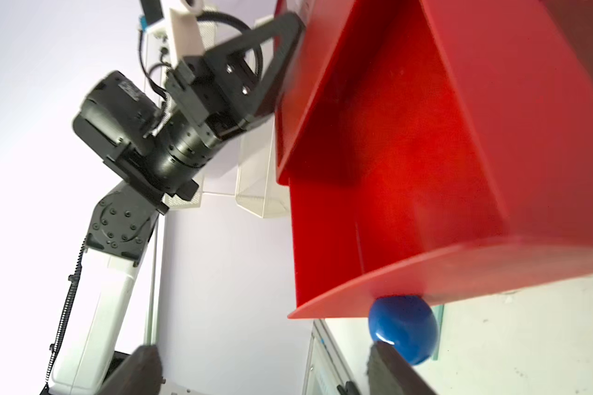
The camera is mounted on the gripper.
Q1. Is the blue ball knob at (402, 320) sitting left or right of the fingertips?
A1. right

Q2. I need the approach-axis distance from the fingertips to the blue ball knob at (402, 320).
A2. 3.0 centimetres

